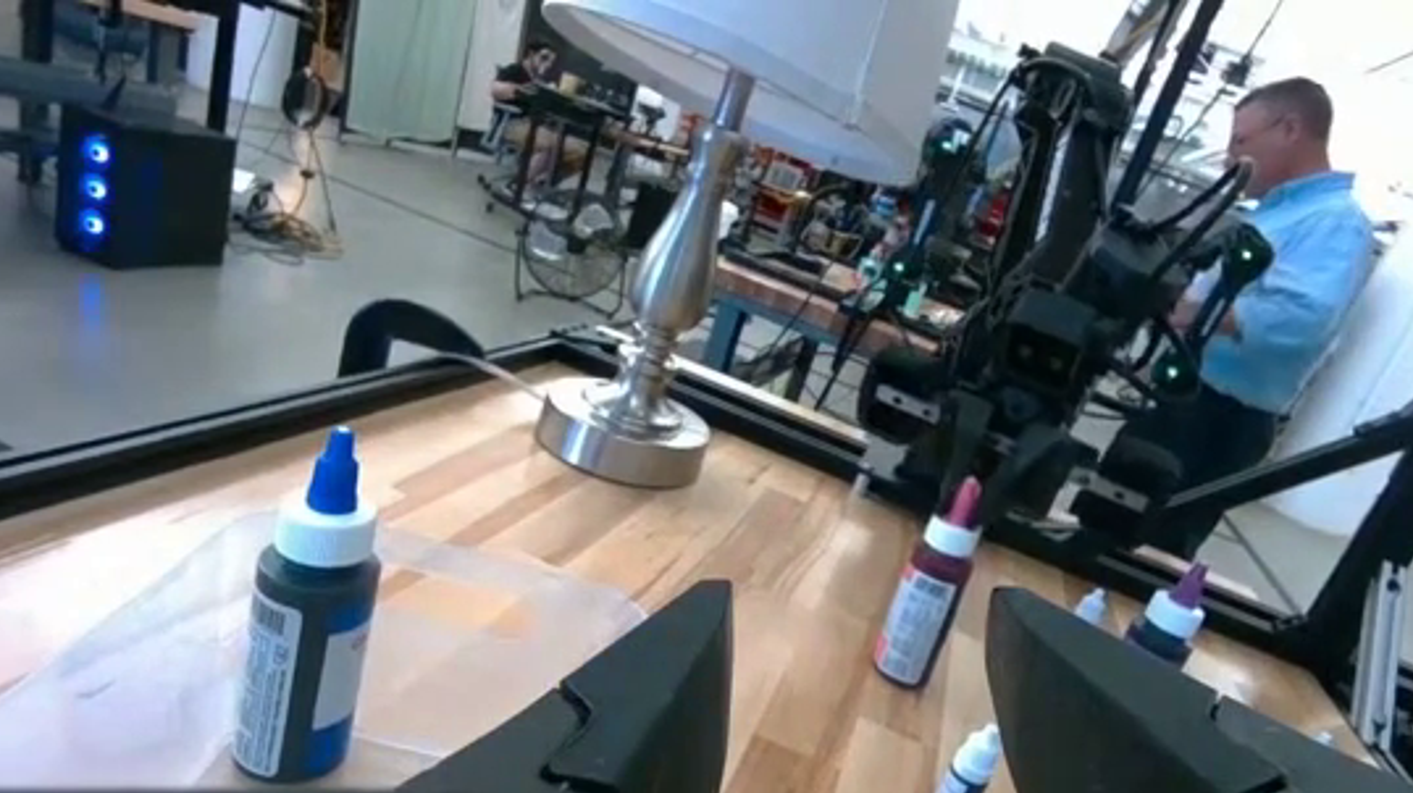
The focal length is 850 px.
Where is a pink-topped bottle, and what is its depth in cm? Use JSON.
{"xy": [941, 560], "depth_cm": 46.2}
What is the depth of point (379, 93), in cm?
501.5
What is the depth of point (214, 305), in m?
3.004
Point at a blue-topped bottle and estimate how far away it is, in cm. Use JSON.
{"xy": [316, 565], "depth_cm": 25.9}
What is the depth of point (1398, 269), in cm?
408.4
